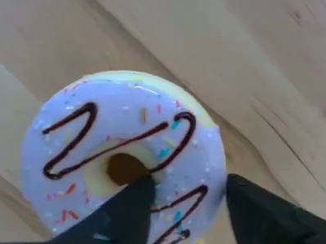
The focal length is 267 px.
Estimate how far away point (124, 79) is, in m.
0.09
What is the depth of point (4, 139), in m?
0.13
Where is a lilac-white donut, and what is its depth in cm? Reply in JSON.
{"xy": [72, 153], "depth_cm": 10.0}
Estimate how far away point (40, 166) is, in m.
0.10
